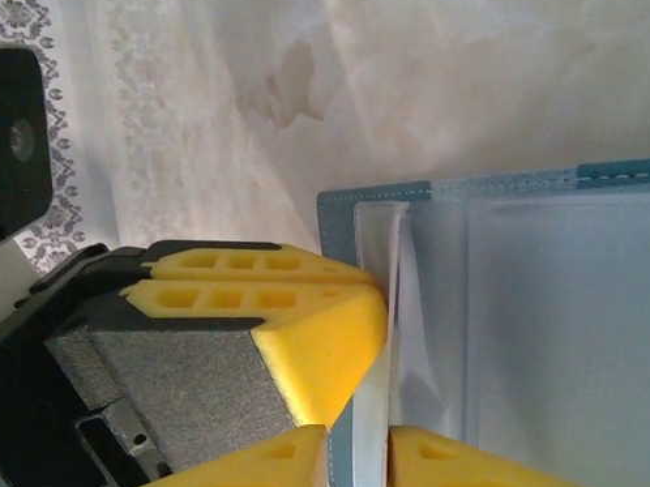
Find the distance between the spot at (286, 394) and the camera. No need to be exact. 12cm
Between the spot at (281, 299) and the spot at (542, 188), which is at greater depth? The spot at (281, 299)
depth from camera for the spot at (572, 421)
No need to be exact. 10cm
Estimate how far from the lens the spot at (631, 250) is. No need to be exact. 8cm
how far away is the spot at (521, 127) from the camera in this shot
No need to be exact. 10cm
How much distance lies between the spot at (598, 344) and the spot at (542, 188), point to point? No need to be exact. 3cm
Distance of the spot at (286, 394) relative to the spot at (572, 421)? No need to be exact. 6cm
